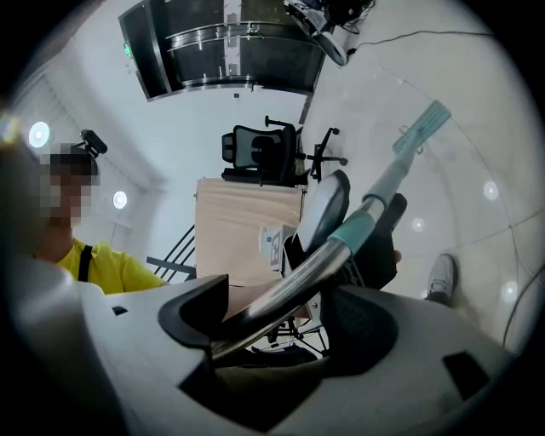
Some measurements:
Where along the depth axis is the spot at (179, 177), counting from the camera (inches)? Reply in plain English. The z-distance from the camera to the spot at (179, 177) is 152.2 inches.
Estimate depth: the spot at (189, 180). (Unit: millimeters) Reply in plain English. From the viewpoint of this photo, the spot at (189, 180) is 3870 millimeters away.
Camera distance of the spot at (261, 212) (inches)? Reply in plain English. The depth of the spot at (261, 212) is 79.7 inches.
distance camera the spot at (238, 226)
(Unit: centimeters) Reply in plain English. The spot at (238, 226) has a depth from the camera of 201.6 centimeters.
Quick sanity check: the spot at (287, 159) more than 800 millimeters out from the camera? Yes
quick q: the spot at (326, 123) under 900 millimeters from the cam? No
